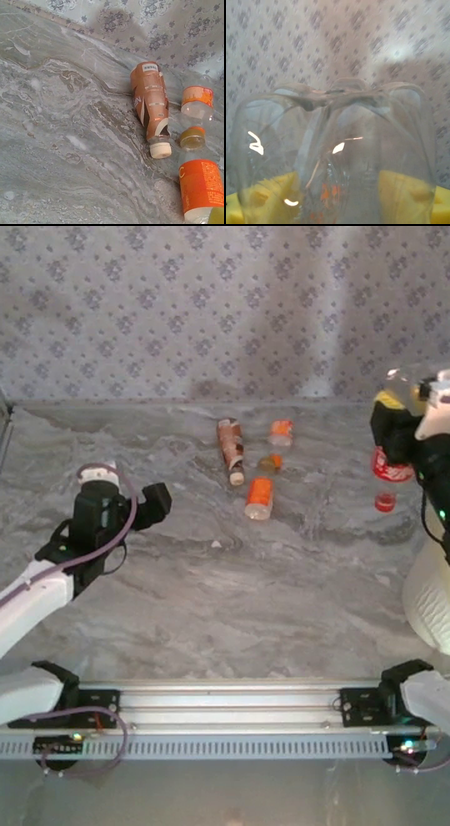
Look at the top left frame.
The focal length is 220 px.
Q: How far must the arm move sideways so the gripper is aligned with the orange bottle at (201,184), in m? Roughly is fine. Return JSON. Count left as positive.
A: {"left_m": -0.14}
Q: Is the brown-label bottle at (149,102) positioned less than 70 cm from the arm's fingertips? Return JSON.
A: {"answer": true}
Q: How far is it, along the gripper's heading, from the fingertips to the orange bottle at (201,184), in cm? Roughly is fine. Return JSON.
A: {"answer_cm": 18}
